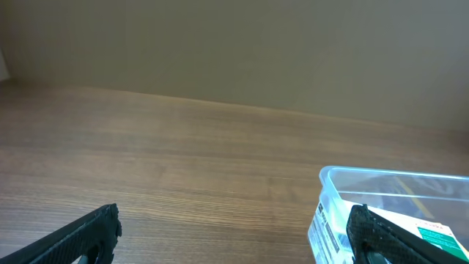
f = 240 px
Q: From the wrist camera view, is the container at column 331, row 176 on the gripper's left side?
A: no
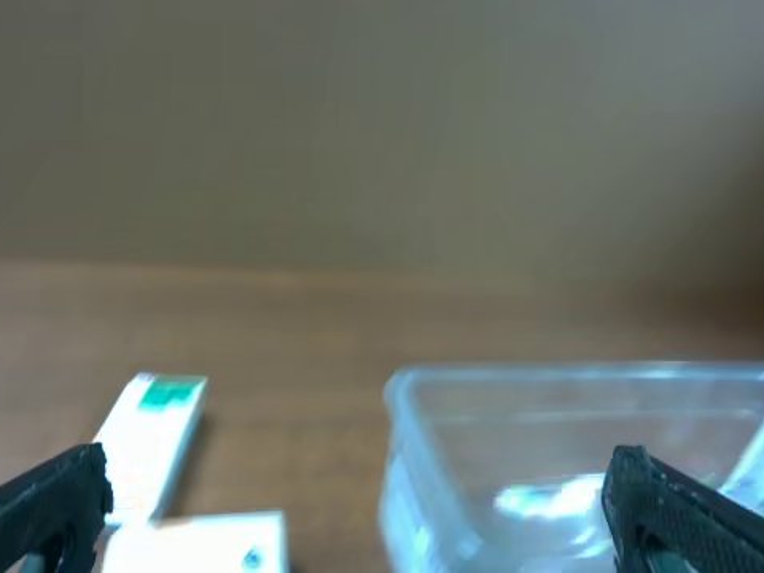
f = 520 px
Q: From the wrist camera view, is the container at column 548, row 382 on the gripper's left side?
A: no
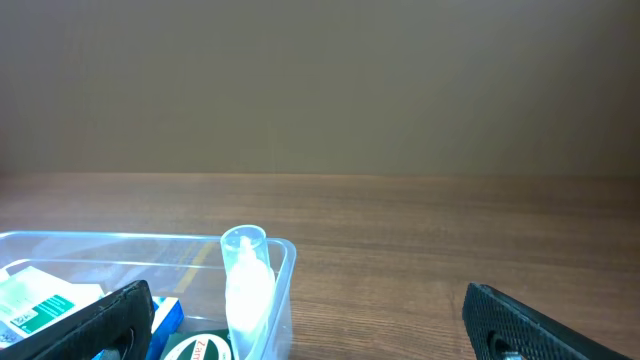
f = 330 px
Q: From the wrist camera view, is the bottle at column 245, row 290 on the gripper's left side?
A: yes
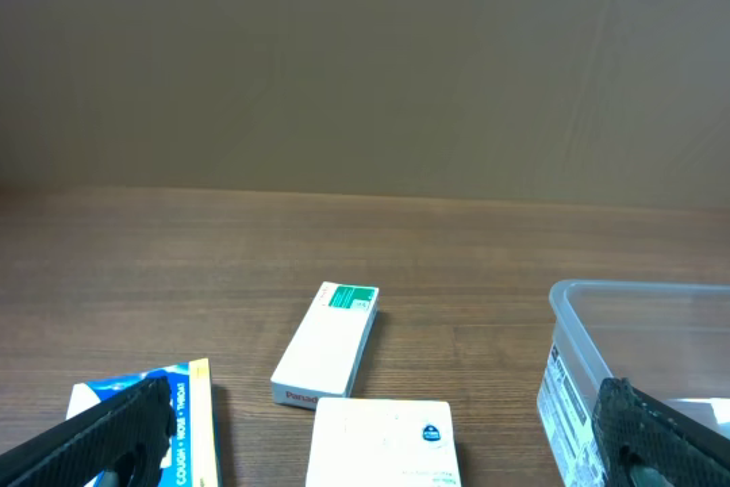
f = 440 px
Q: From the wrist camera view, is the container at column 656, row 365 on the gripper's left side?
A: no
